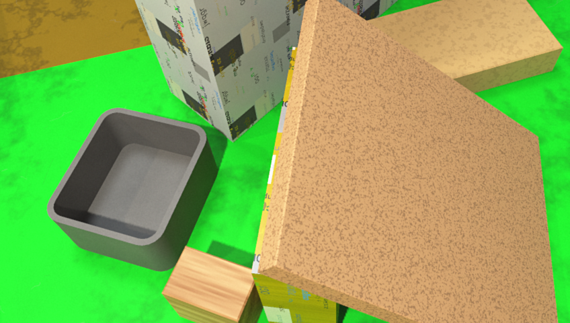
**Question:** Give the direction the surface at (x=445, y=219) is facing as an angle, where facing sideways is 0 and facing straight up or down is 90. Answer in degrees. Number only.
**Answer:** 51

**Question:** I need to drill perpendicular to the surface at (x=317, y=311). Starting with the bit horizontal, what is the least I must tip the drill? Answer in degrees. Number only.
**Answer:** 0

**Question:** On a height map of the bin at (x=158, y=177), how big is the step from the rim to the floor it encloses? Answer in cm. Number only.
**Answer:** 3.2

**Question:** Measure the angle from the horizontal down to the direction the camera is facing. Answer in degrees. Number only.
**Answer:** 58

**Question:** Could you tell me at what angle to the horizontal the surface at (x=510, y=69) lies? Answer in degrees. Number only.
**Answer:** 90

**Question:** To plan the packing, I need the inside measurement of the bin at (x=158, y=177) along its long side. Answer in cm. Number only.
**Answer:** 6.8

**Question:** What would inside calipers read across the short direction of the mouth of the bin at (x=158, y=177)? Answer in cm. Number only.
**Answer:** 6.0

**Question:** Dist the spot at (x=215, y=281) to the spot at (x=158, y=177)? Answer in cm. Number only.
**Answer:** 9.6

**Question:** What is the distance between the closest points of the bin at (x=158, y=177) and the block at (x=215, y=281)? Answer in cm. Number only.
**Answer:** 1.5

